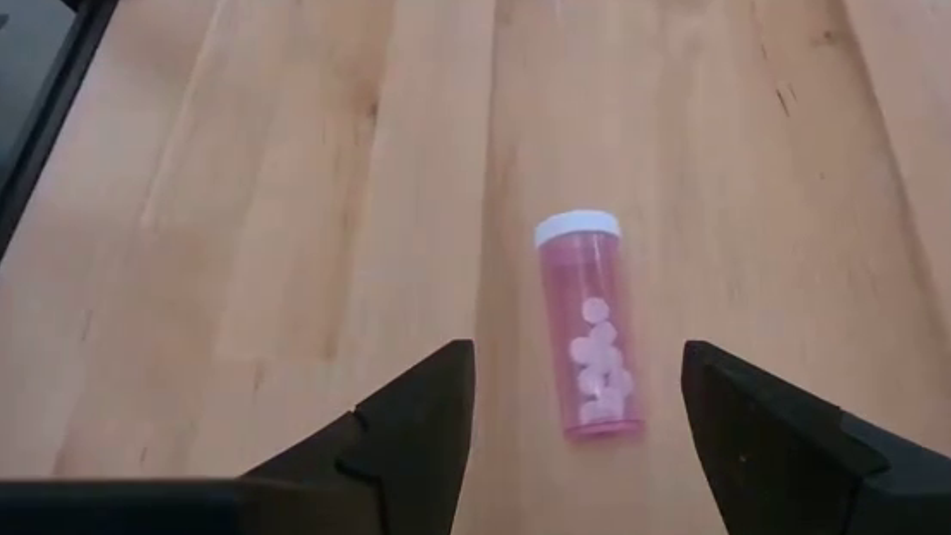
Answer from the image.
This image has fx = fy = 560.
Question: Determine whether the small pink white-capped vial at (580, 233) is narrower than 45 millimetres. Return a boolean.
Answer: true

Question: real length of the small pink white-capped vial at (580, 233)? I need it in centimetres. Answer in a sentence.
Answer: The physical length of the small pink white-capped vial at (580, 233) comes to roughly 6.3 centimetres.

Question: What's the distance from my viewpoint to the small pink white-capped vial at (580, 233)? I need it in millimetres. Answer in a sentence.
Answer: From the viewpoint of this photo, the small pink white-capped vial at (580, 233) is 163 millimetres away.

